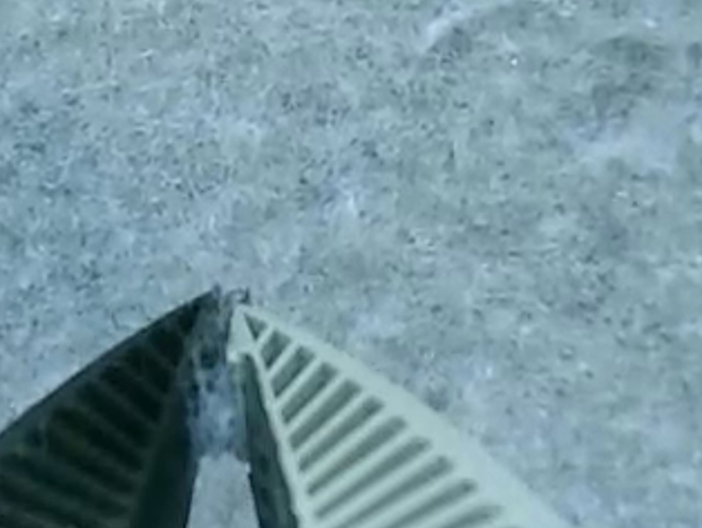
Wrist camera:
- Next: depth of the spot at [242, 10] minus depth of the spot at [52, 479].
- 45mm.
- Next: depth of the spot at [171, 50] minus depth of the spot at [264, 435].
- 32mm.
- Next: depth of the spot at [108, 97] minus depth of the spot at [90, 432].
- 41mm.
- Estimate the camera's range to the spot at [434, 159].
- 144mm.
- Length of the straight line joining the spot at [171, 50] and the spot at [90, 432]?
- 62mm.
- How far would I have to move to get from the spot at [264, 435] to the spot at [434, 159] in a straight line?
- 51mm.
